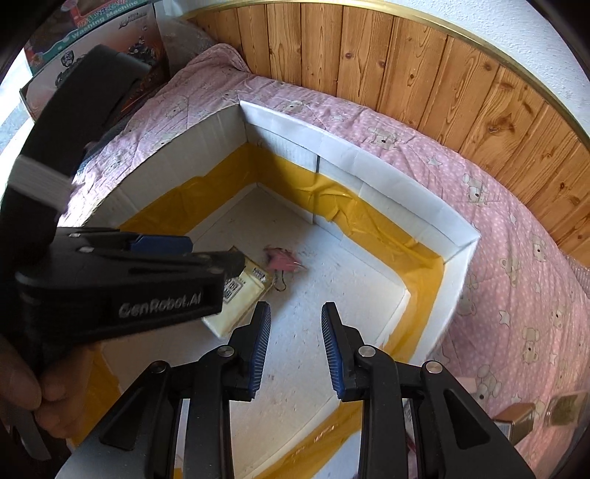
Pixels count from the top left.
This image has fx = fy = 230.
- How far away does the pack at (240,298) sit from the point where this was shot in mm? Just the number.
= 190
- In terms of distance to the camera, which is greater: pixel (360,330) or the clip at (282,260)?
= clip at (282,260)
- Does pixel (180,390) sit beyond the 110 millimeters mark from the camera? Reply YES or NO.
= NO
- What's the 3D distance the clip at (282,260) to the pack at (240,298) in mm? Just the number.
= 61
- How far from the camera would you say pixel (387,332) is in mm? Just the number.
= 197
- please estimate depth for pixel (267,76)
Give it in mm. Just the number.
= 439
